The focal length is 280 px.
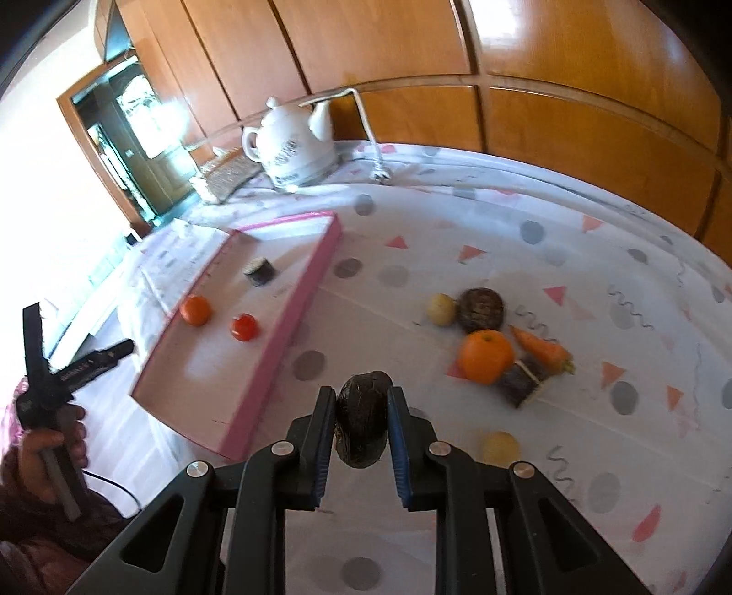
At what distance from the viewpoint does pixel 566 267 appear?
23.4cm

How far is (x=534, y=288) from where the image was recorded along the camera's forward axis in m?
0.234

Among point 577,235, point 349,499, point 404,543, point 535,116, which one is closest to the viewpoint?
point 404,543

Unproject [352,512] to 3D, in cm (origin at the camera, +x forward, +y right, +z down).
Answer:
(16.0, -0.5, 13.3)

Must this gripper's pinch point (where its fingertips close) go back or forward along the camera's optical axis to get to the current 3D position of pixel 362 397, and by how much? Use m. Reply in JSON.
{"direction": "back", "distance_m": 0.018}

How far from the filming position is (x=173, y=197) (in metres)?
3.369

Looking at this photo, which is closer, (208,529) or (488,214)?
(208,529)

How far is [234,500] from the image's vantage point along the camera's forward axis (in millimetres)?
63

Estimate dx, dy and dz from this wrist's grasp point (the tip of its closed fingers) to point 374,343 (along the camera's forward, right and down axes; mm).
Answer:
(113, 12, -16)

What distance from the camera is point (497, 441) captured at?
15.4 centimetres

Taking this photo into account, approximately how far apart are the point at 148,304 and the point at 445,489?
569 mm

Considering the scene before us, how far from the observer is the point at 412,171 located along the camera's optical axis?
421 millimetres

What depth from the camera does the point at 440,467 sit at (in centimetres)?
7.0

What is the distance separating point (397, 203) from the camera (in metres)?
0.342

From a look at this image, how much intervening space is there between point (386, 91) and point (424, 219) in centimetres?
28.3

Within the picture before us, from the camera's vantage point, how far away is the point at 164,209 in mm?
3346

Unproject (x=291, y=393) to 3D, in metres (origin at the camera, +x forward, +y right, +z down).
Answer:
(0.231, -0.059, 0.064)

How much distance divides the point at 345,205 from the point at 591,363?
354mm

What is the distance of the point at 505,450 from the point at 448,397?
0.063m

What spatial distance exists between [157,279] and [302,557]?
0.570 metres

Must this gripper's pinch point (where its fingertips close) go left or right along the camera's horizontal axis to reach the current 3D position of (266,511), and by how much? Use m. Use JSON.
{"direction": "left", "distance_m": 0.023}

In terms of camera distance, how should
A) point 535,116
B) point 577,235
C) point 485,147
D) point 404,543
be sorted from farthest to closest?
point 485,147, point 535,116, point 577,235, point 404,543

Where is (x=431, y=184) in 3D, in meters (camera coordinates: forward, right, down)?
(0.377, 0.107, -0.202)

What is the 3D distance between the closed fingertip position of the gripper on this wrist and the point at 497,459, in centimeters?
10.4

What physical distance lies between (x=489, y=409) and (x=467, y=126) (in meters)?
0.414
